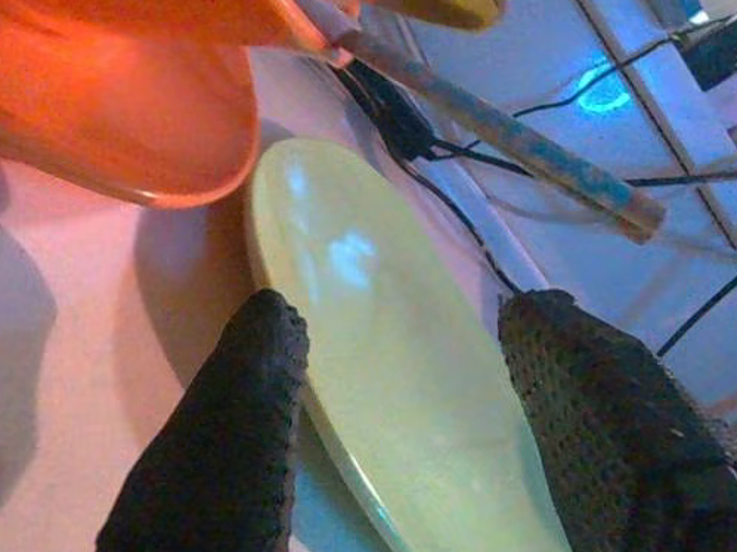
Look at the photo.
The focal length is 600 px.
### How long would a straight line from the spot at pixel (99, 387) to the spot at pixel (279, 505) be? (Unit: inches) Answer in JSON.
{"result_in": 2.6}

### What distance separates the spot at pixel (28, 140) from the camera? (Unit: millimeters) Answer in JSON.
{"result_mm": 112}

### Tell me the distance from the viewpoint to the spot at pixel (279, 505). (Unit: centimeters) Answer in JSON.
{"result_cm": 6.6}

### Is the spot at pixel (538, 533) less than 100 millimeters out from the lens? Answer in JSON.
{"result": false}

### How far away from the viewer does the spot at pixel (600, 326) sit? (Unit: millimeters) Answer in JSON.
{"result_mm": 85}

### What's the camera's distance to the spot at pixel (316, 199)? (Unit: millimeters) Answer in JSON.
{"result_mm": 252}

